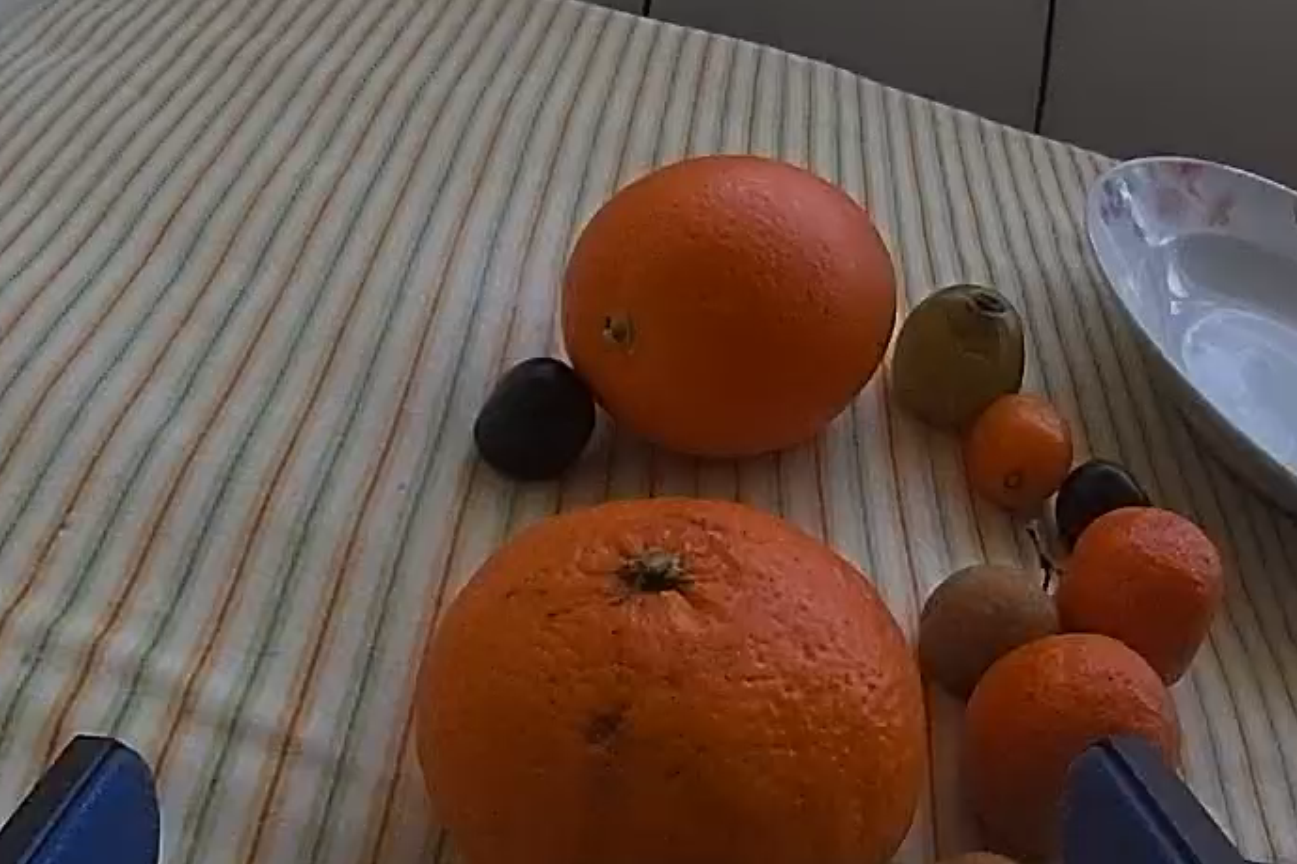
Question: Which object is physically narrower, the kiwi near (953, 362) or the big orange near (671, 710)?
Answer: kiwi

Question: Judging by the photo, is the kiwi near (953, 362) more to the left or more to the right than the plate near (1288, 328)?
Answer: left

Question: Where is the big orange near (671, 710) relative to the kiwi near (953, 362) in the image, left or right?
Answer: left

